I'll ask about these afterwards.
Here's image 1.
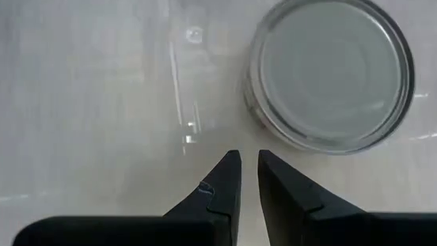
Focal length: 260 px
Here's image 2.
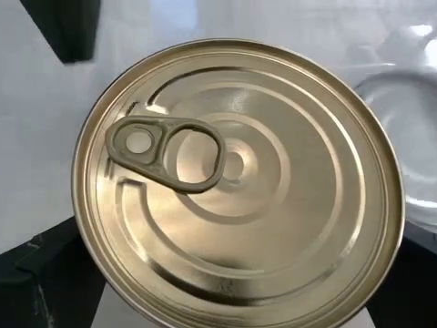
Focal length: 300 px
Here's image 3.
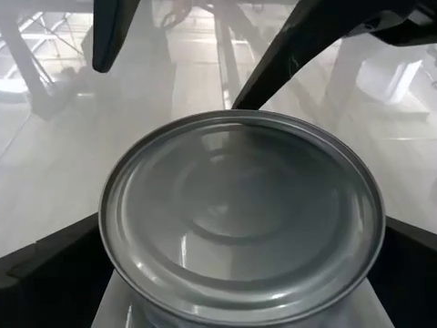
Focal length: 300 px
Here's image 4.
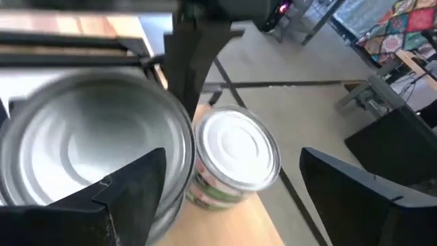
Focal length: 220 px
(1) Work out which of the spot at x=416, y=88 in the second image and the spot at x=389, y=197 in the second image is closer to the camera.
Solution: spot at x=389, y=197 in the second image
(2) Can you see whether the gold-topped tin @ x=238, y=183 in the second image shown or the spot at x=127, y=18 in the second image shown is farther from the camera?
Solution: spot at x=127, y=18 in the second image shown
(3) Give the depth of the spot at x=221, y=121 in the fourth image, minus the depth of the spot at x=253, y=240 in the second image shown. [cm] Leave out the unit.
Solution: 12.9
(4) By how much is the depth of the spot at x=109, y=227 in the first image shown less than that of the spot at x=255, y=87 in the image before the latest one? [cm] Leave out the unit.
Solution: 7.7
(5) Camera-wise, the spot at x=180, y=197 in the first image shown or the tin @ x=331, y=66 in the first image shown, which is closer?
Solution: tin @ x=331, y=66 in the first image shown
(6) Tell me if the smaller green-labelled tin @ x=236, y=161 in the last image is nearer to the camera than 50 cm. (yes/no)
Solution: yes
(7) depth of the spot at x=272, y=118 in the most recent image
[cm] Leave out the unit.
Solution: 196.5
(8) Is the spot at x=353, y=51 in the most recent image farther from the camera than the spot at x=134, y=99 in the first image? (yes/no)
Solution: yes
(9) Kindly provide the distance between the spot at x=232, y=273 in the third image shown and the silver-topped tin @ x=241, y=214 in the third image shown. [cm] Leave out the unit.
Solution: 1.8
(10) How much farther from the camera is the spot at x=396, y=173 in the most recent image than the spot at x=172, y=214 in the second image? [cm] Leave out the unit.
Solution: 184.8
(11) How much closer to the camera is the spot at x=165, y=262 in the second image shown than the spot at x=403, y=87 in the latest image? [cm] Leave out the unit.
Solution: 232.6
